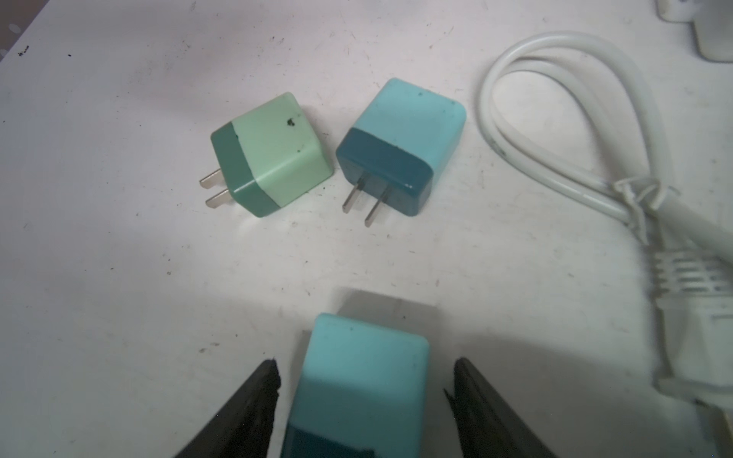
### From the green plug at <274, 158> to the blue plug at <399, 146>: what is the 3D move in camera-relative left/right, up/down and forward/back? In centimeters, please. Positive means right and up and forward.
(5.4, 0.2, -0.9)

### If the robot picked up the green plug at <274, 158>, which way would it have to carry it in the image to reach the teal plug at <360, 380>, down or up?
down

